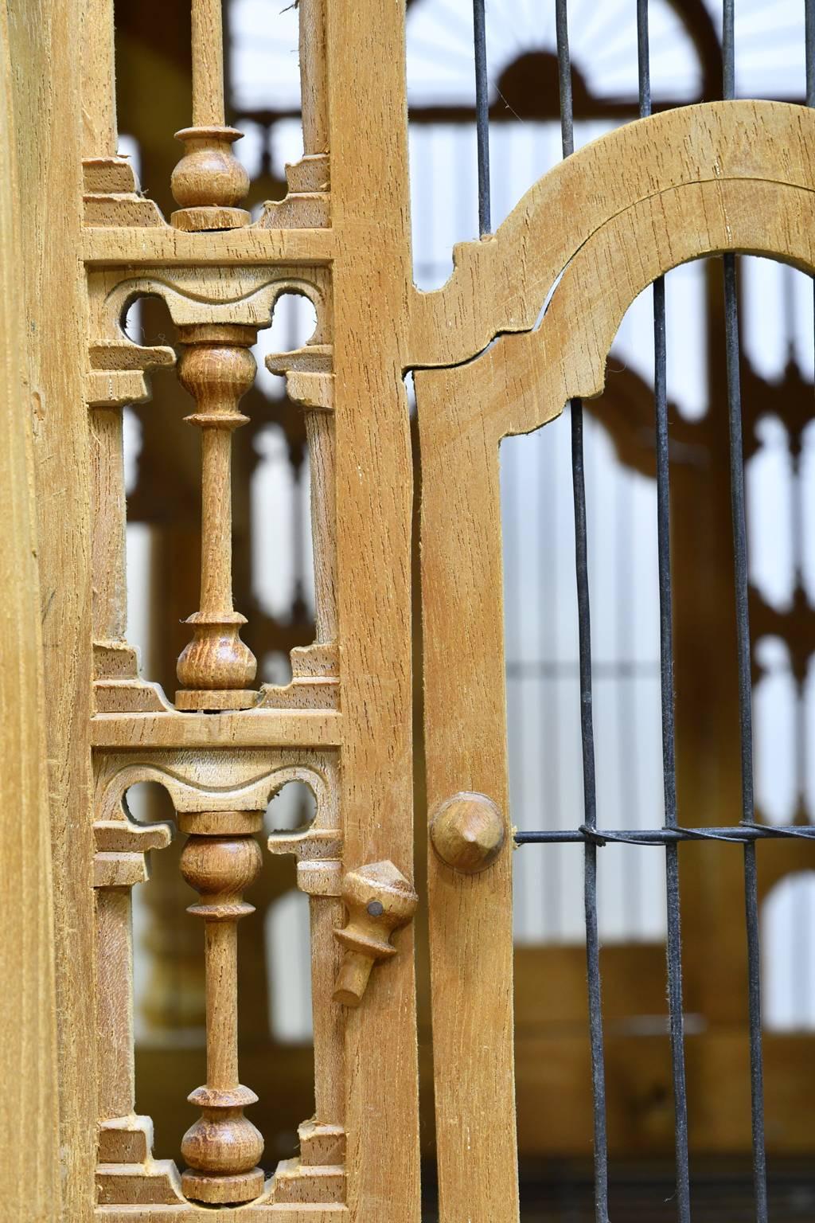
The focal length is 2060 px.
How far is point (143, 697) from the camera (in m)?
0.364
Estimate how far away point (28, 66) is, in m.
0.362
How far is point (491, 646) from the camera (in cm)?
36.7
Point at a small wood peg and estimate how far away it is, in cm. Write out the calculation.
Pixel: (370, 924)
Edges: (345, 1006), (390, 862)
Size in pixels = √((390 - 345)² + (1006 - 862)²) = 151 px
Real size ≈ 2.6 cm
Distance = focal length · real size / size in pixels = 2060 · 2.6 / 151 = 35.5 cm
